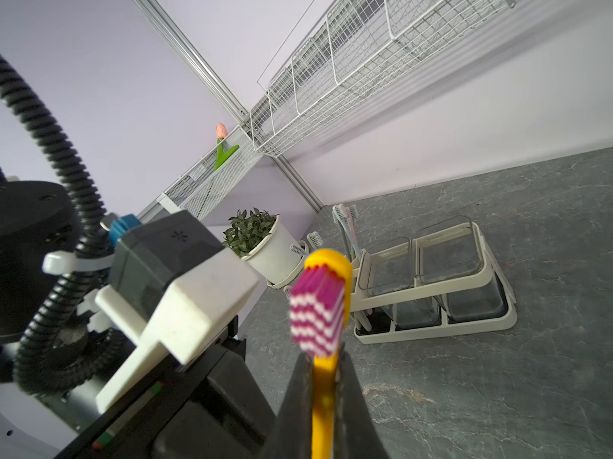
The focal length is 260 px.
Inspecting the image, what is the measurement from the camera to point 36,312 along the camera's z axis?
118 millimetres

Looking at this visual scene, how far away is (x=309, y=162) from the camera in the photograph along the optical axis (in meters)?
0.841

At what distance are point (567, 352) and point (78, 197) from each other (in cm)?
39.6

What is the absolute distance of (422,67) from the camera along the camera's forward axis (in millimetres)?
449

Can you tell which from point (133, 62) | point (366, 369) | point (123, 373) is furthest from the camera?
point (133, 62)

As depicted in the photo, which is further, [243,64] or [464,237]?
[243,64]

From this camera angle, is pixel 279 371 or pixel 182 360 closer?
pixel 182 360

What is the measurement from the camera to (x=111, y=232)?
0.108m

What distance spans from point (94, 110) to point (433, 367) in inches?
35.01

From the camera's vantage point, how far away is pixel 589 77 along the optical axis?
32.8 cm

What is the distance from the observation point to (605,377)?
220 millimetres

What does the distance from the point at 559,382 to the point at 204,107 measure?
928 mm

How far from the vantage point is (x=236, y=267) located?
9.2 cm

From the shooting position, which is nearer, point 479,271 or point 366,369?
point 479,271

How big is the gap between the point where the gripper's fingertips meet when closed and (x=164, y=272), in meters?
0.064

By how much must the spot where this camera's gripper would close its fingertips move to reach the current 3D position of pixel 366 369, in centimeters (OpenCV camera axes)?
(8.7, 15.0, 29.5)

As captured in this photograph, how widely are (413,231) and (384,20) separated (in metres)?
0.361

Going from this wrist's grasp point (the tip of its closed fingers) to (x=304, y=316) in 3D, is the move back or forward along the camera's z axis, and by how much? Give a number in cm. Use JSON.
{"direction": "back", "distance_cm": 1.8}

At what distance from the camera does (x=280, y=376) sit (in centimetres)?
51.4

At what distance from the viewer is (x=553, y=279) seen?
0.295 meters

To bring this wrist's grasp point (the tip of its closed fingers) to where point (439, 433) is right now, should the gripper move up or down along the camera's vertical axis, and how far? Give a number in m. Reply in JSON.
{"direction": "down", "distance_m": 0.160}

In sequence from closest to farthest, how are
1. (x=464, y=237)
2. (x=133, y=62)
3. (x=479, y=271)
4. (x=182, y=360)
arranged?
1. (x=182, y=360)
2. (x=479, y=271)
3. (x=464, y=237)
4. (x=133, y=62)

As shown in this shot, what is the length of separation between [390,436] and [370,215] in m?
0.463

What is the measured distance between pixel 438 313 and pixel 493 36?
387mm

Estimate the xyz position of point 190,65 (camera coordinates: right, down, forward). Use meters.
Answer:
(-0.341, -0.456, 0.771)

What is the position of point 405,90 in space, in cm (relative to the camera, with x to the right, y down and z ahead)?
(19.6, -25.7, 49.5)

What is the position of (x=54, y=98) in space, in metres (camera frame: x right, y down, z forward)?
(-0.590, -0.288, 0.627)
